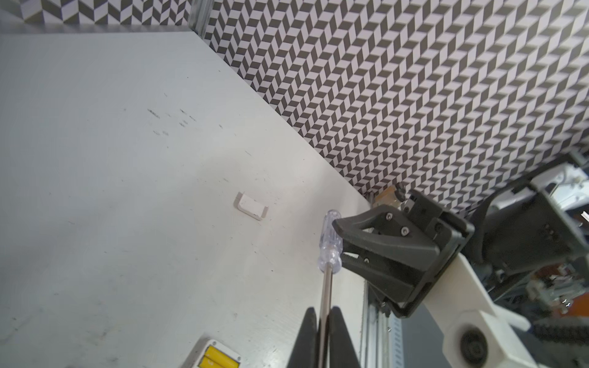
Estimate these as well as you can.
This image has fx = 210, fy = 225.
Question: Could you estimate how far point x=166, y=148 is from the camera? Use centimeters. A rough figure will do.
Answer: It's roughly 35 centimeters from the lens.

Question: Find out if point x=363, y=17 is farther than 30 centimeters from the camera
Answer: yes

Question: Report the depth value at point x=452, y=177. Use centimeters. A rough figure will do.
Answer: 69 centimeters, roughly.

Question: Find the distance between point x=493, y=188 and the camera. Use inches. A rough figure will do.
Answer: Approximately 27 inches.

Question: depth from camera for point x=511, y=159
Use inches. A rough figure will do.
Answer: It's roughly 24 inches from the lens.

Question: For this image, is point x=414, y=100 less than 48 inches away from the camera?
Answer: yes

